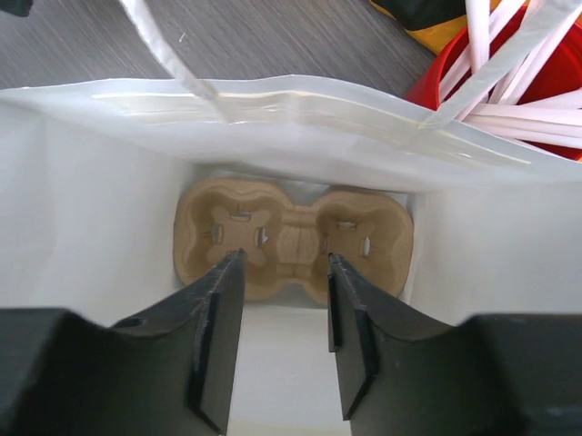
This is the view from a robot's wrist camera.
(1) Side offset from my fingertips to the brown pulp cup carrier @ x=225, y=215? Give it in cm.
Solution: Left: 6.4 centimetres
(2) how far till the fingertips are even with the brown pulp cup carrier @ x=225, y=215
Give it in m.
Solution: 0.143 metres
